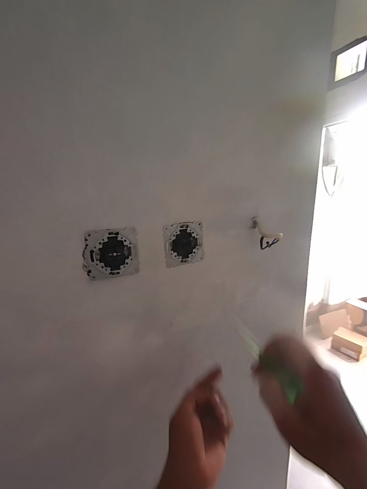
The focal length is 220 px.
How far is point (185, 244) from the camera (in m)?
0.368
